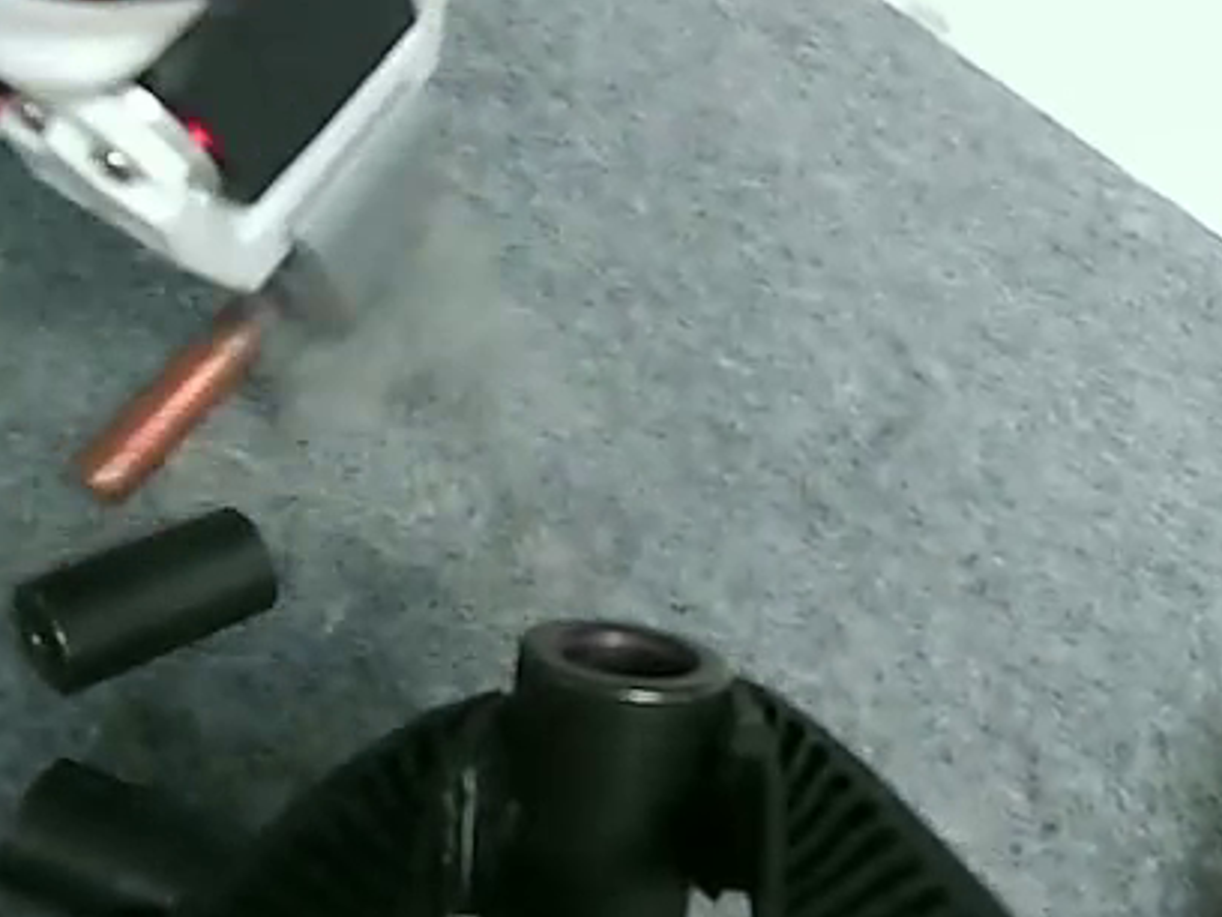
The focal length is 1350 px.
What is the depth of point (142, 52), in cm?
12.6
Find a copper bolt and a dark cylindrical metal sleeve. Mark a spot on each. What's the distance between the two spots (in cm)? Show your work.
Copper bolt: pixel (202, 376), depth ≈ 19.2 cm
Dark cylindrical metal sleeve: pixel (109, 612), depth ≈ 18.9 cm
Gap across the image ≈ 3.5 cm
Depth gap = 19.2 - 18.9 = 0.3 cm
Distance = √(gap across the image² + depth gap²) = √(3.5² + 0.3²) = 3.5 cm
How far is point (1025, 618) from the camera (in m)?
0.275
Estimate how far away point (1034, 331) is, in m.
0.349
